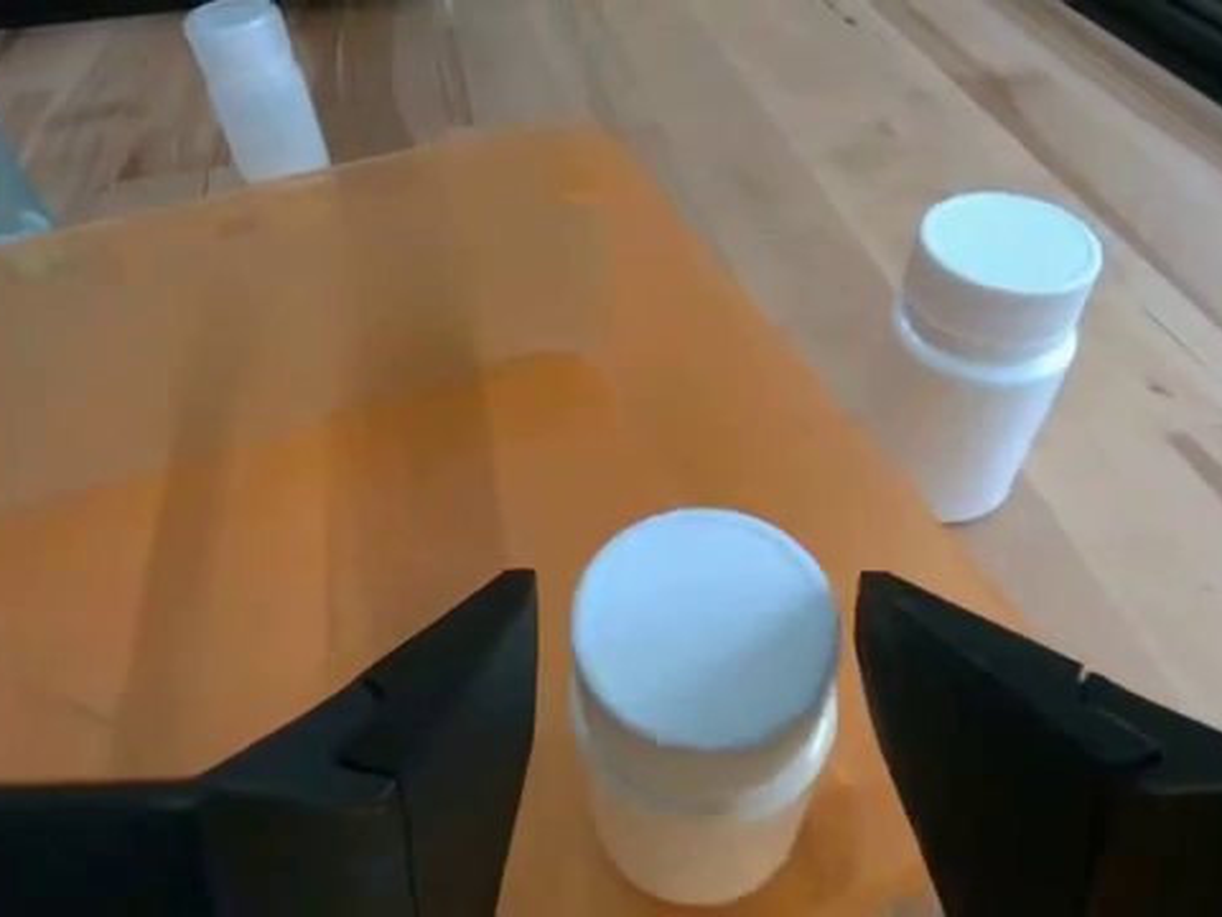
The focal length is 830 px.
**Estimate depth: the white cap seen at (1004,268).**
6.2 inches

**From this photo, how wide is the white cap seen at (1004,268)?**
1.3 inches

